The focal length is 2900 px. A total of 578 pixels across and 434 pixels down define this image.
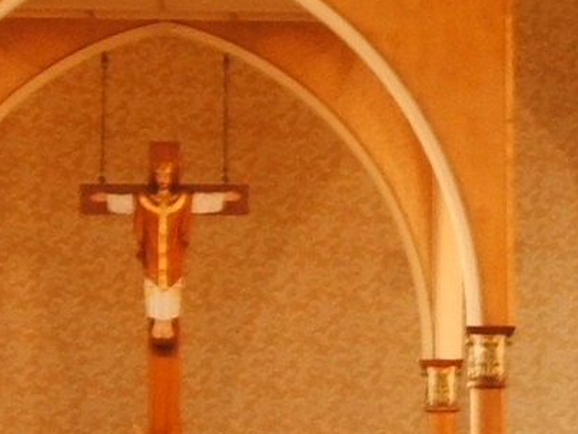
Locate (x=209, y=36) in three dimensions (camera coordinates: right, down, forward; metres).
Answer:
(-0.48, -1.09, 17.58)

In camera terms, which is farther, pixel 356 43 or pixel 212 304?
pixel 212 304

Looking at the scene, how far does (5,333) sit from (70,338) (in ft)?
1.48

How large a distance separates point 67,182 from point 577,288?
11.7 ft

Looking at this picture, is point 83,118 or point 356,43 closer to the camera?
point 356,43

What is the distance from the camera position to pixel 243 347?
20.0 metres

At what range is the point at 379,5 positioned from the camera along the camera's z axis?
14976mm

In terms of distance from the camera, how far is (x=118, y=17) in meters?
17.5

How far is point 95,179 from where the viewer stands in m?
19.9

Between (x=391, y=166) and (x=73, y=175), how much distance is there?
3.19m

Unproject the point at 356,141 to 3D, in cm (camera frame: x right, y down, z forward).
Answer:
(41, -46, 1758)

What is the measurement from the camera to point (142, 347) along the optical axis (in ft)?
65.2

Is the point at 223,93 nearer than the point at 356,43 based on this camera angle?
No

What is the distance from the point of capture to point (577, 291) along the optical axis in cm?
1939

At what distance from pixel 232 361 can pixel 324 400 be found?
0.68 m

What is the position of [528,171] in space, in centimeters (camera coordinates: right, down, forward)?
(161, -31, 1956)

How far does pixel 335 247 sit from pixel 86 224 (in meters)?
1.73

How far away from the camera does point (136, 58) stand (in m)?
20.0

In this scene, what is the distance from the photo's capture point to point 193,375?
19.9 metres

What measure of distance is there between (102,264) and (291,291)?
1.32m

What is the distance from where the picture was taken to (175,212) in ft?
55.6
